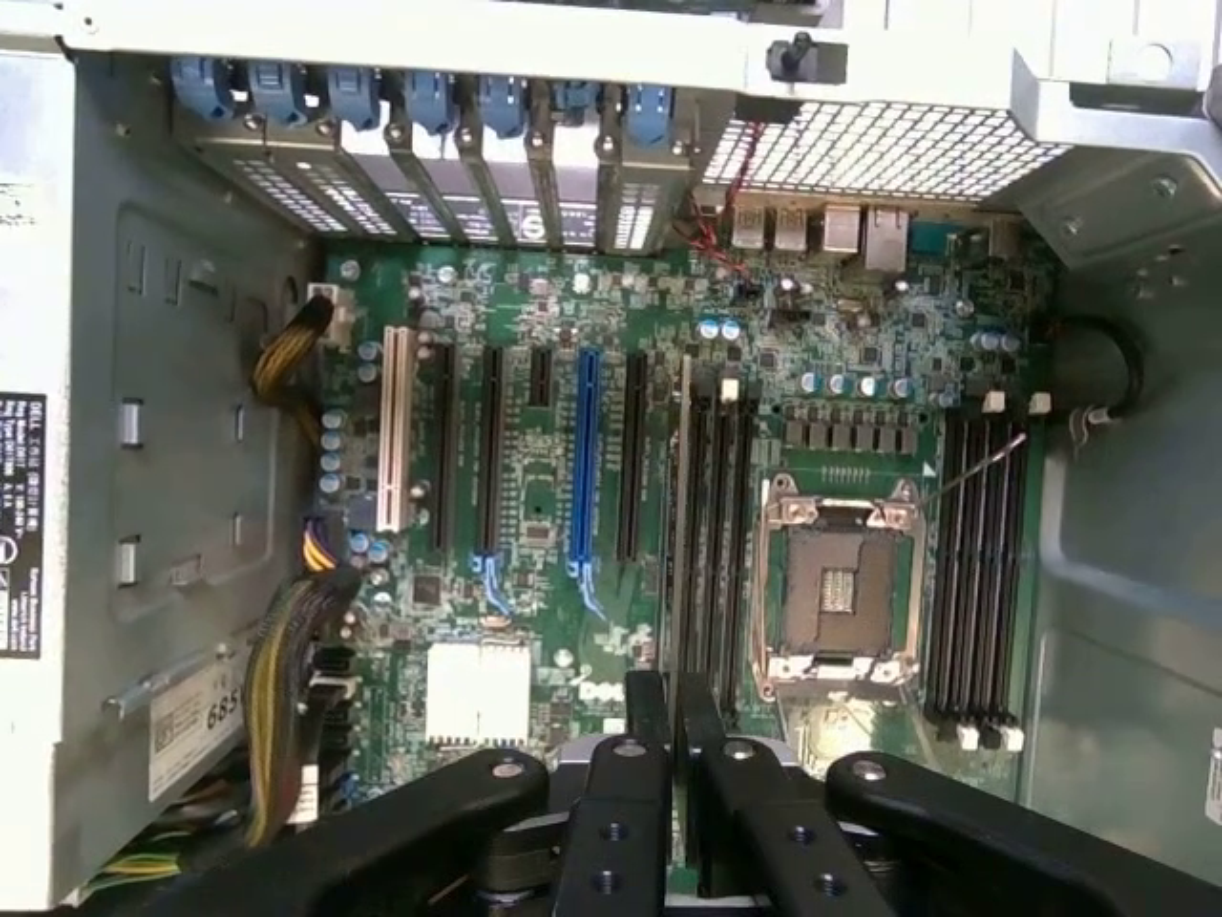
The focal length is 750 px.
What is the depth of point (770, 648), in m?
0.336
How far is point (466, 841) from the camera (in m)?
0.091
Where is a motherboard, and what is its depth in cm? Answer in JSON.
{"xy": [600, 469], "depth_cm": 33.2}
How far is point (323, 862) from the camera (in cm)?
7.9
